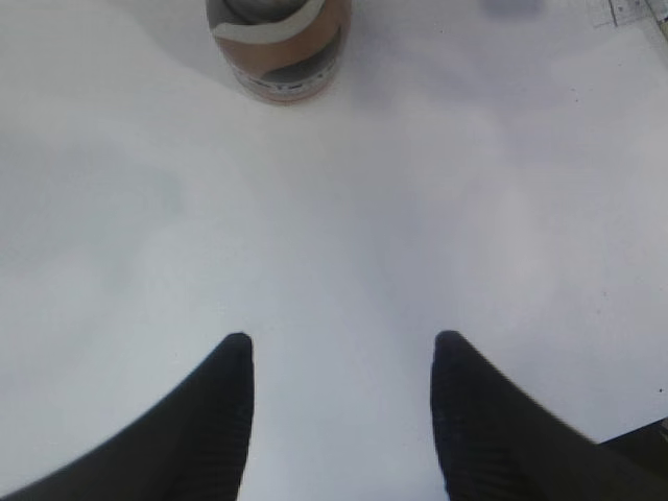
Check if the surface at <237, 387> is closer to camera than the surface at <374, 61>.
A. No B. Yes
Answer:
B.
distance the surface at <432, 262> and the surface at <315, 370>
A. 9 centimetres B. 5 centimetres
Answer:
A.
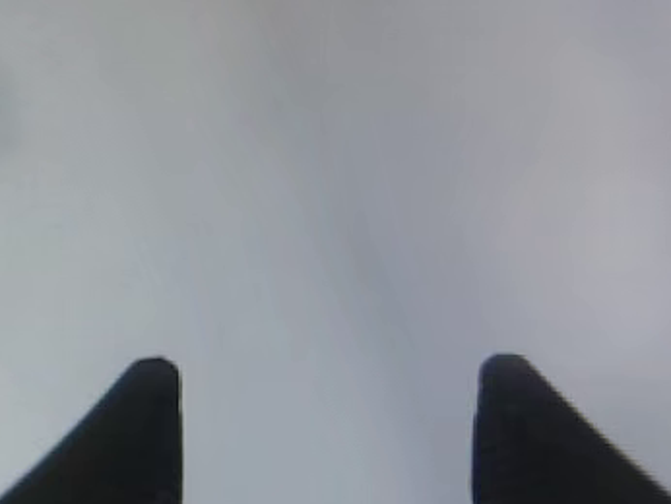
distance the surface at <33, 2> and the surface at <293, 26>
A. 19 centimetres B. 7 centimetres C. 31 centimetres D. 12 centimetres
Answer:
B.
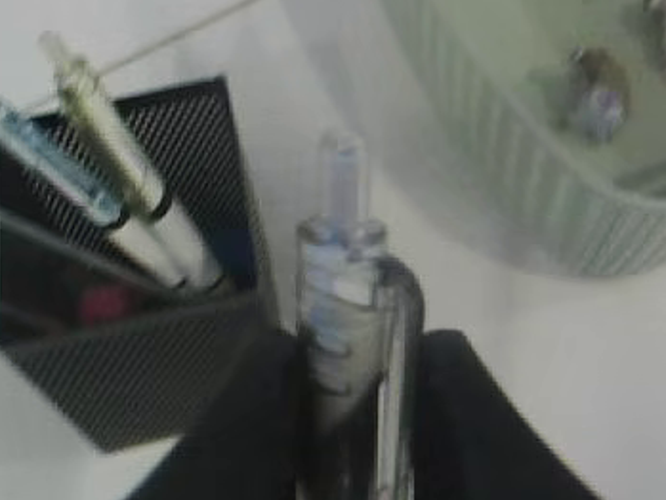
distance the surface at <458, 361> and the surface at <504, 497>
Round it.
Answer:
3 centimetres.
